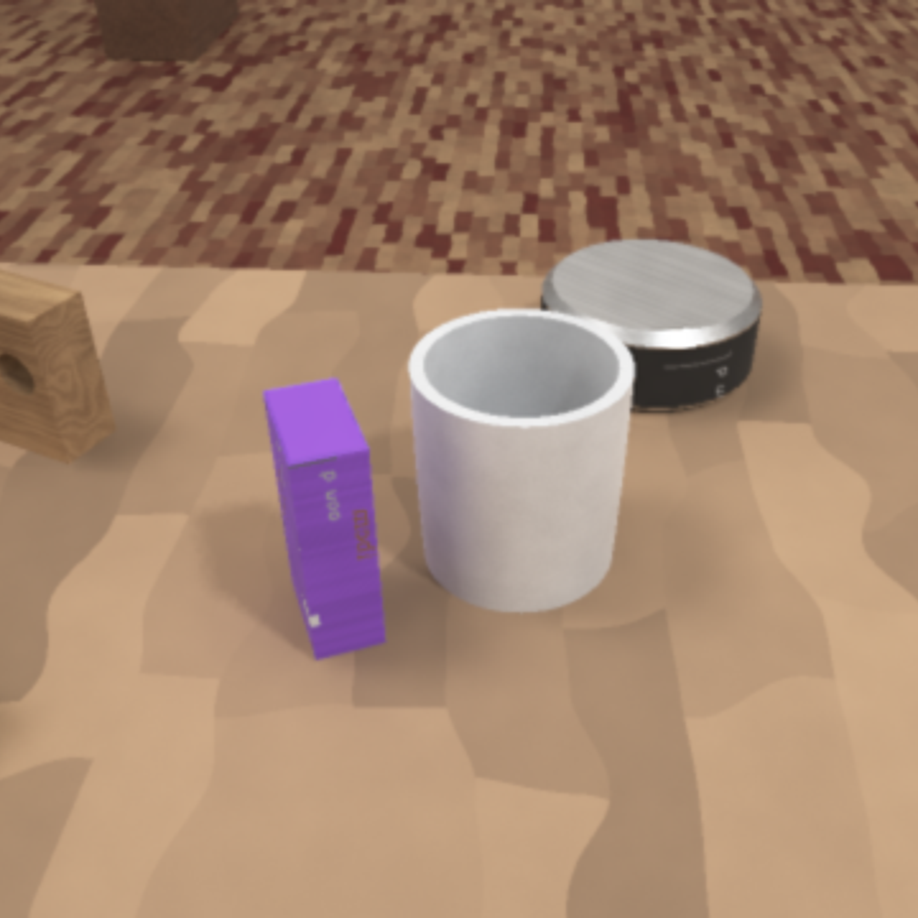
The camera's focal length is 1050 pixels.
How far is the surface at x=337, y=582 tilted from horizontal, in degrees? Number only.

90

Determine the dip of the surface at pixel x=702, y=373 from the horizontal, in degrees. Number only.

90

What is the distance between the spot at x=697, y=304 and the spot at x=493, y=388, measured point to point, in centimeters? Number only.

10.3

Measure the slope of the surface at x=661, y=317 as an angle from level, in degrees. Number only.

0

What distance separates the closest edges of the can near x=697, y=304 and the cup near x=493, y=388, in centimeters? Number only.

5.2

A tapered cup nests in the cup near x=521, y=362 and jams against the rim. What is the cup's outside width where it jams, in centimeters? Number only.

5.5

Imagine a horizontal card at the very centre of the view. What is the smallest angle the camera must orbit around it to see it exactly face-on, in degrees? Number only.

54

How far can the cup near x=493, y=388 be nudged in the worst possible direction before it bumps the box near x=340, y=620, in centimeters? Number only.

1.9

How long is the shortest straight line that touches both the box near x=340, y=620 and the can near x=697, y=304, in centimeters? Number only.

11.8

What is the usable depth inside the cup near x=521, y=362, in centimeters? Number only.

6.5

